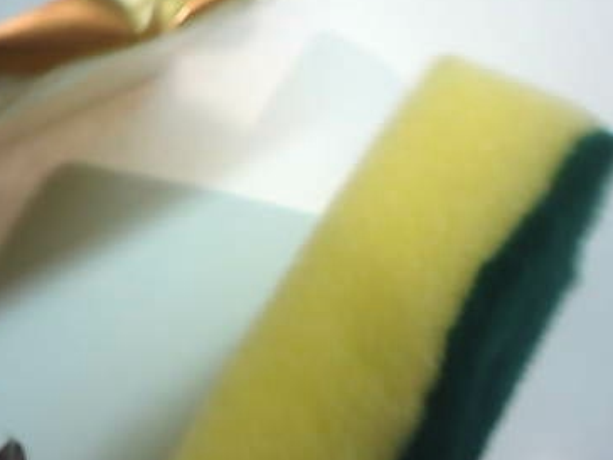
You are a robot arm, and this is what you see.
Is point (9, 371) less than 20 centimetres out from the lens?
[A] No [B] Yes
[B] Yes
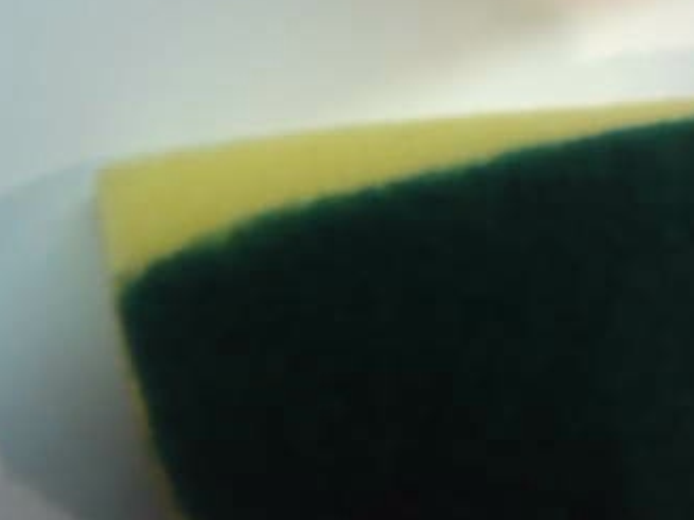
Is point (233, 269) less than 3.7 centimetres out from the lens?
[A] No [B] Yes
[A] No
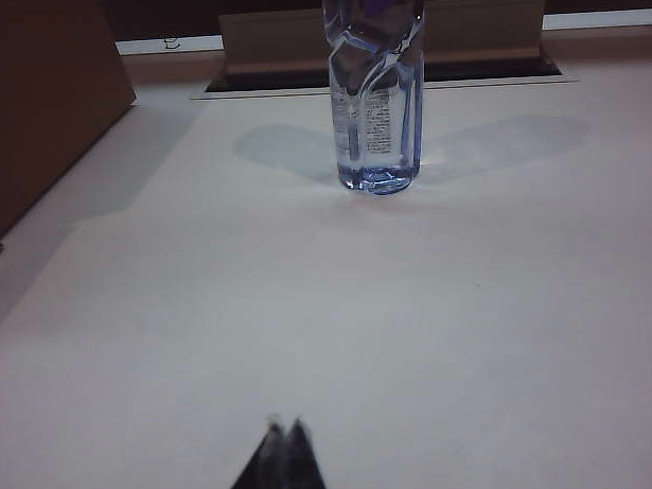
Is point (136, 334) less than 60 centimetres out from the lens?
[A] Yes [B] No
[A] Yes
